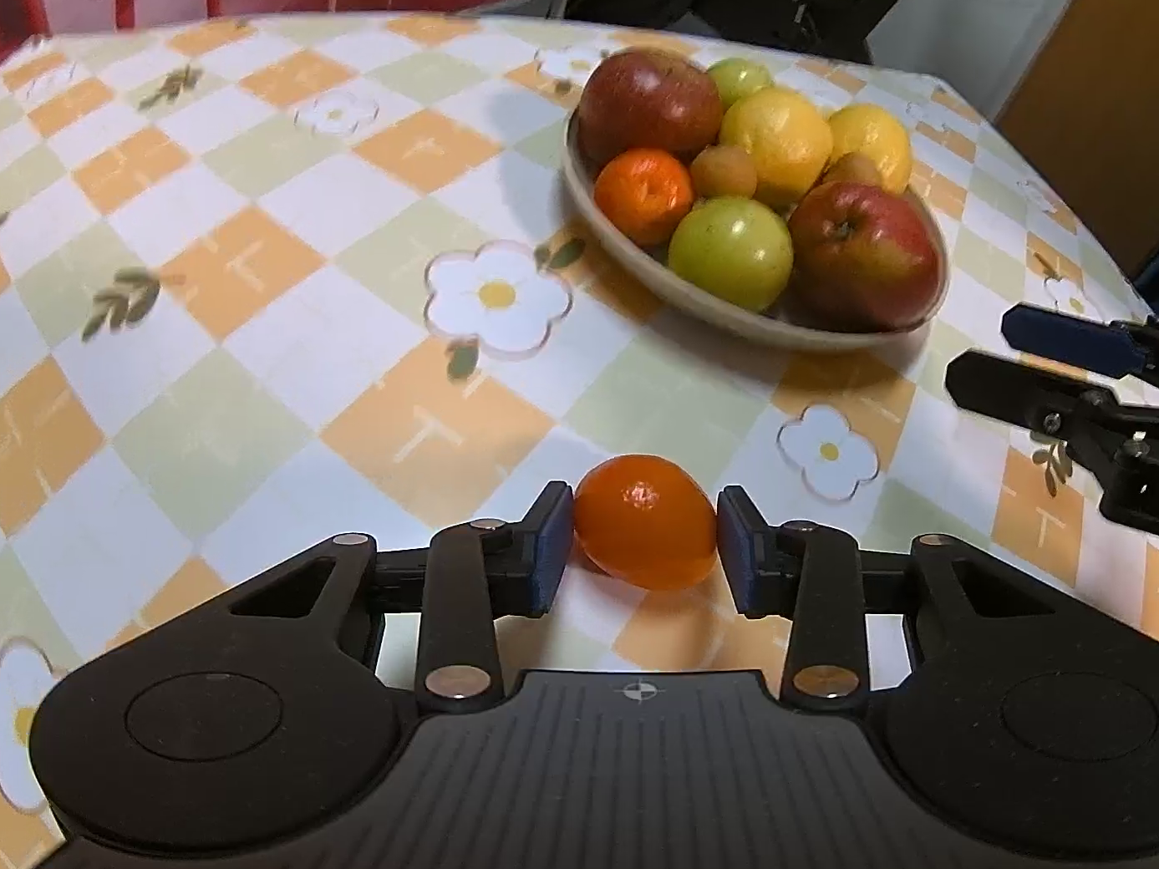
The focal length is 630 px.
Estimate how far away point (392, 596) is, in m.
0.095
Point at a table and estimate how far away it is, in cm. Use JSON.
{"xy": [236, 220], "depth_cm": 21.9}
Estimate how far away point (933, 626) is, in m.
0.071
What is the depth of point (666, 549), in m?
0.149
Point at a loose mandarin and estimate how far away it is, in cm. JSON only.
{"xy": [647, 525], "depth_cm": 14.9}
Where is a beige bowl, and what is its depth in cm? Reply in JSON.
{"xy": [743, 320], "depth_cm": 21.9}
